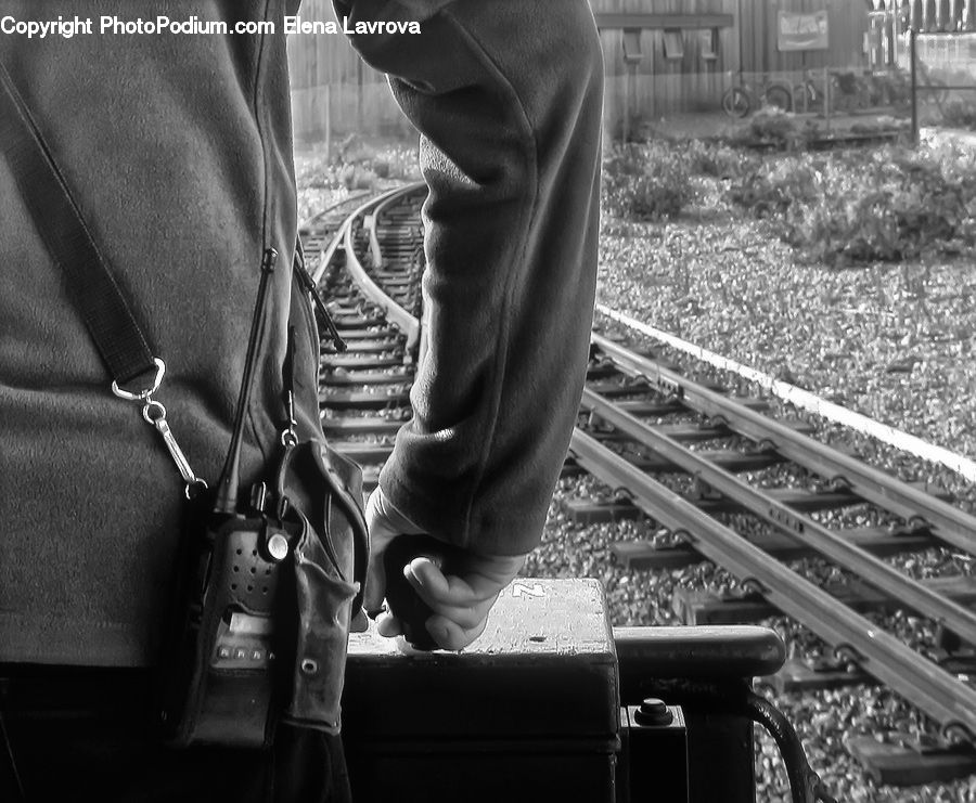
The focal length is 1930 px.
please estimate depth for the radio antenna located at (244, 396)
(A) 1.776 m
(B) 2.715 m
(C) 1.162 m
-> C
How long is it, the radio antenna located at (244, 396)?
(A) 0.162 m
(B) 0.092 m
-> A
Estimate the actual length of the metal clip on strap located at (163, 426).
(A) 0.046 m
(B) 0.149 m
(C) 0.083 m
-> C
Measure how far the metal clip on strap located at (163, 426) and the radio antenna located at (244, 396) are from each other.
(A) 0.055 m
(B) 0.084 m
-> A
